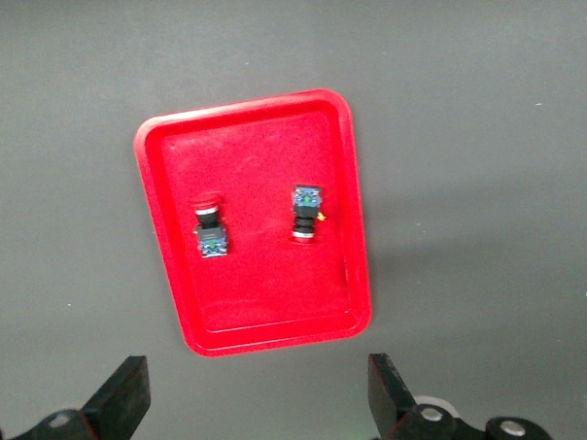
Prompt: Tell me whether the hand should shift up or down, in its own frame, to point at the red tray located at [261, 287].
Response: Down.

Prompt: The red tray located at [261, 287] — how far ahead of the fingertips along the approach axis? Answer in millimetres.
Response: 368 millimetres.

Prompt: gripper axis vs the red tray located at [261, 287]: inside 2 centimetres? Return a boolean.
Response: False

